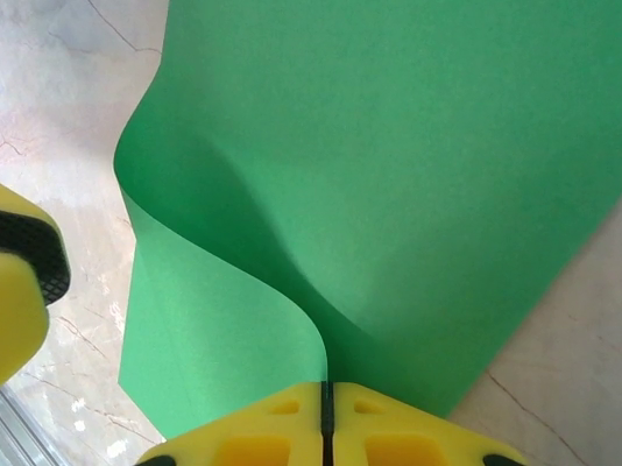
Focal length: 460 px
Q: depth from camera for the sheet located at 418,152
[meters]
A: 0.074 meters
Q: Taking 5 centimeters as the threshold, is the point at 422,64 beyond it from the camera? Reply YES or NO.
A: YES
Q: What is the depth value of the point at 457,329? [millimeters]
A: 78 millimeters
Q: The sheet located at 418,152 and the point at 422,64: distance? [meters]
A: 0.013 meters
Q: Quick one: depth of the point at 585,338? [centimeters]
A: 6.6 centimeters
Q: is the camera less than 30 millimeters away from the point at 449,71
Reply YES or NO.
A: NO
